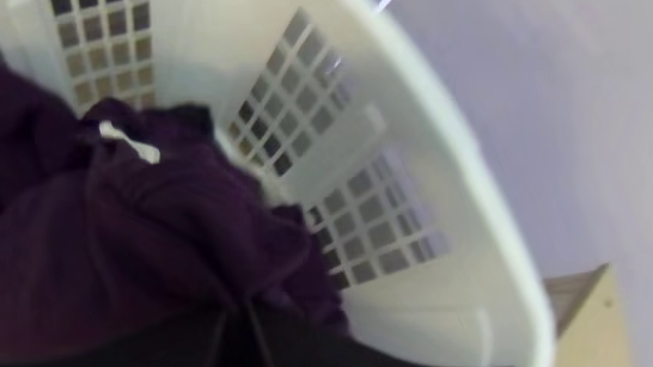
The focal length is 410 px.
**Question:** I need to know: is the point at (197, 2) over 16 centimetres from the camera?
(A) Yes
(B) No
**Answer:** A

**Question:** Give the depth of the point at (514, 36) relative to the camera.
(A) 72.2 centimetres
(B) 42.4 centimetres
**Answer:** B

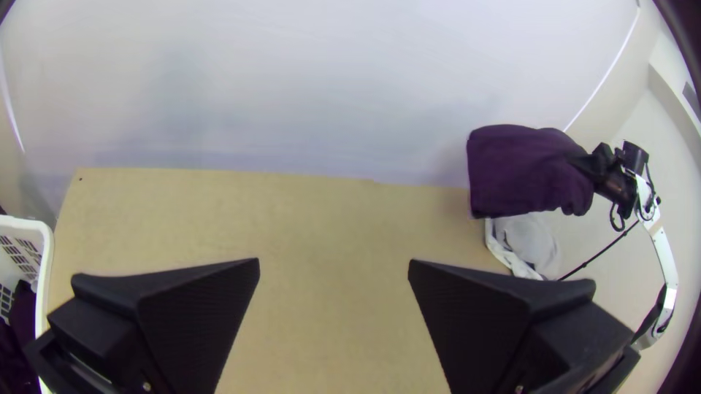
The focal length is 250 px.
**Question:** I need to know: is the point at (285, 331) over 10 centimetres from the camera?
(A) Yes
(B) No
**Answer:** A

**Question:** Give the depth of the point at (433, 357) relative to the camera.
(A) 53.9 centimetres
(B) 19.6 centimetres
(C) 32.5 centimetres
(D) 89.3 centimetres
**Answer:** C

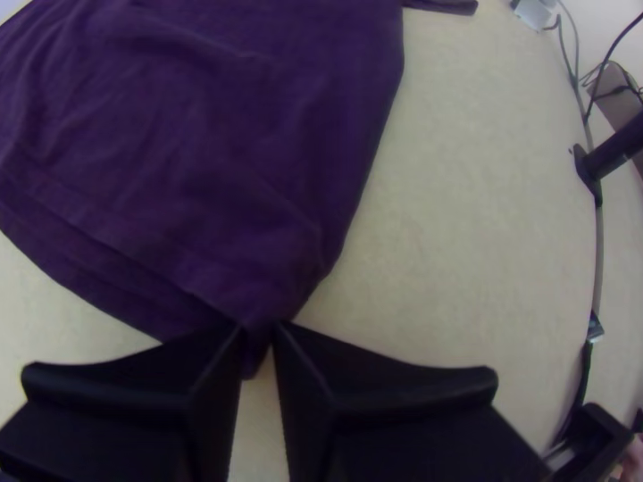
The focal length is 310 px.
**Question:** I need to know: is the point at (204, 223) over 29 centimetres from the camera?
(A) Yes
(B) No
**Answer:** B

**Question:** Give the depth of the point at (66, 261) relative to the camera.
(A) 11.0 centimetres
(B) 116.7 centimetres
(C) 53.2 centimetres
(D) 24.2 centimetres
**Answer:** A

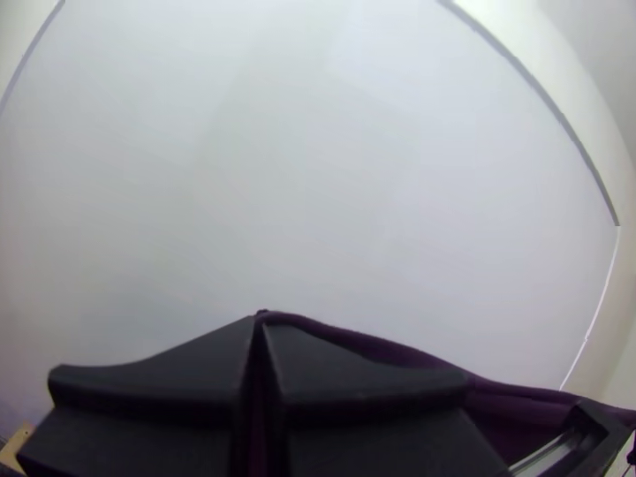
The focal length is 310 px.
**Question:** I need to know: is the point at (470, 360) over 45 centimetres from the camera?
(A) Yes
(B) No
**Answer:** A

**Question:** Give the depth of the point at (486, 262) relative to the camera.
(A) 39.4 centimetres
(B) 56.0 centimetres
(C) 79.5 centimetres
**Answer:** B

